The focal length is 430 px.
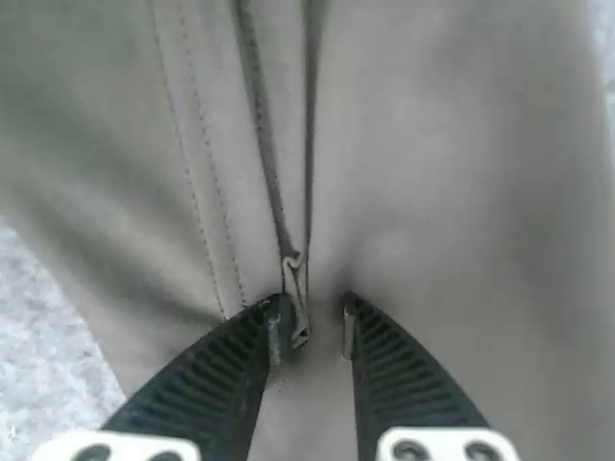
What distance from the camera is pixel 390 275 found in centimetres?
12.2

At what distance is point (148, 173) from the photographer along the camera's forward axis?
4.42 inches

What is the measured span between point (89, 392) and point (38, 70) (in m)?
0.092

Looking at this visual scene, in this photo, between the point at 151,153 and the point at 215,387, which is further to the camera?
the point at 151,153

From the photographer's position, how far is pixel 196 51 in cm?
10.1

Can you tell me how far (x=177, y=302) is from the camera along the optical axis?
12.1cm

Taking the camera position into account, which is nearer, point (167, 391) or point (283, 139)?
point (167, 391)

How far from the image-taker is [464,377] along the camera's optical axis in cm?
13.3

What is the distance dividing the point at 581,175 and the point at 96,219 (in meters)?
0.126

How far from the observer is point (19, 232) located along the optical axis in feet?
0.363

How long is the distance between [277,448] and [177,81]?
0.363 ft

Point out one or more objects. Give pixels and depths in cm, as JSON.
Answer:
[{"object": "dark olive shirt", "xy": [432, 173], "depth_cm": 11.3}]

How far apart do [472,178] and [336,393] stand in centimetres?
7.5

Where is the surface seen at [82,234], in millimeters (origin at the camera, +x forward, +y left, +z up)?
(112, 61, -1)

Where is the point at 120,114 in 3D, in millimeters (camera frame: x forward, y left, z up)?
(106, 48, 28)

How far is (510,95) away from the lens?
0.349 feet

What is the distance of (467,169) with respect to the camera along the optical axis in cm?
11.3
